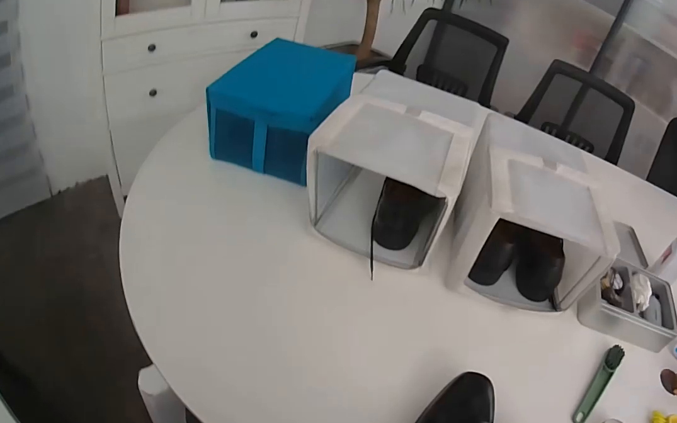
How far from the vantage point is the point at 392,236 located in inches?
24.82

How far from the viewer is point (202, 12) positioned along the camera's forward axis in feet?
3.86

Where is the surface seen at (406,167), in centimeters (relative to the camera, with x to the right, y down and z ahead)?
(9.4, -6.1, 53.4)

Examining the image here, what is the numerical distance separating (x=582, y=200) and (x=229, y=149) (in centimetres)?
65.0

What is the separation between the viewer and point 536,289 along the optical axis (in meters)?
0.62

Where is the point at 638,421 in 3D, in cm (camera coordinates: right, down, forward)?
(45.4, 35.2, 41.1)

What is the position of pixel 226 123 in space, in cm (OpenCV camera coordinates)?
(-21.8, -16.2, 70.1)

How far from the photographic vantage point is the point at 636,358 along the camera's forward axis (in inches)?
20.16

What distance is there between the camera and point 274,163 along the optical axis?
28.67 inches

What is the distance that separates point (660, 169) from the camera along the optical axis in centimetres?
105.1

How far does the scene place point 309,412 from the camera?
0.43m

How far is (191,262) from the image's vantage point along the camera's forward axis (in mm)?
603

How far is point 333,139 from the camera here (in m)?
0.54

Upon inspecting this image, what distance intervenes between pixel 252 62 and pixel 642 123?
5.998 feet

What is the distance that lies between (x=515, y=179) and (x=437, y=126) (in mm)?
159
